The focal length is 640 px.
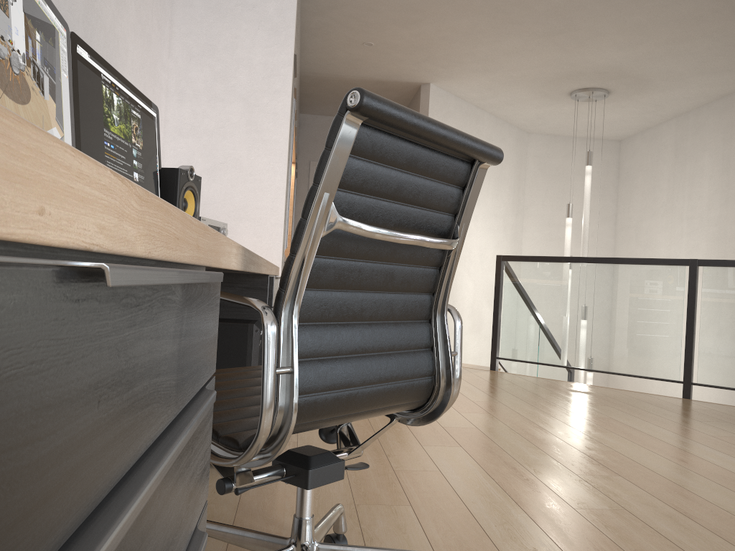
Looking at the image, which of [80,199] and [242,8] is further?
[242,8]

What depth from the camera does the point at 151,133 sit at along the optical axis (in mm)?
2182

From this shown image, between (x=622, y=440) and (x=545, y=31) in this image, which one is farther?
(x=545, y=31)

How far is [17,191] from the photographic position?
21 cm

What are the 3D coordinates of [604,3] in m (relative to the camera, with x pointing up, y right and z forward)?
(1.86, 1.62, 4.35)

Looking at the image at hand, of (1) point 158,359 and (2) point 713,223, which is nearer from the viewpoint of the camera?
(1) point 158,359

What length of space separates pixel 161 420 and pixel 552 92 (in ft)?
21.3

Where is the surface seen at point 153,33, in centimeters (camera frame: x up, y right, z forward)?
(106, -93, 277)

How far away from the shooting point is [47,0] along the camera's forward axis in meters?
1.38

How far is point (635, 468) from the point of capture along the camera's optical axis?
2620 mm

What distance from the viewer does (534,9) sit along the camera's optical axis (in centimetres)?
451

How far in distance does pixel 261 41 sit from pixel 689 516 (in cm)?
272

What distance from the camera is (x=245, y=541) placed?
135 centimetres

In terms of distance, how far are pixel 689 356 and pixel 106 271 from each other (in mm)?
4942

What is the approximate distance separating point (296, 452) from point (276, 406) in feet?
1.03

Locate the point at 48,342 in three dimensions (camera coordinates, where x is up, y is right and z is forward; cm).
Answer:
(-3, -12, 24)

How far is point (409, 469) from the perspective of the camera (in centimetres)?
242

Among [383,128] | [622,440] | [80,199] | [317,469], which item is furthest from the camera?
[622,440]

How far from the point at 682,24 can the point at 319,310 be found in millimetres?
4654

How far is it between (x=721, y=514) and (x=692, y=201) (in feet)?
17.1

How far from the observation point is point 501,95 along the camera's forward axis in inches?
258

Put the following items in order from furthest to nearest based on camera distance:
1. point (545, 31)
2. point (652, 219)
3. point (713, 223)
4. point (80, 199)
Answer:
1. point (652, 219)
2. point (713, 223)
3. point (545, 31)
4. point (80, 199)

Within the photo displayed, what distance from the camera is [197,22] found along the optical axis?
311 centimetres
